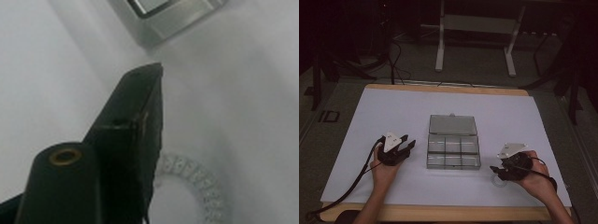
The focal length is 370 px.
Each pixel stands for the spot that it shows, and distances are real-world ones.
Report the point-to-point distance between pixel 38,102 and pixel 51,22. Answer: 0.039 m
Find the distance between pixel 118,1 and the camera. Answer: 0.180 m
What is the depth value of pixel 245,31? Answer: 0.185 m
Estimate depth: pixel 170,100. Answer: 0.176 m
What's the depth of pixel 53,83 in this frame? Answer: 0.174 m
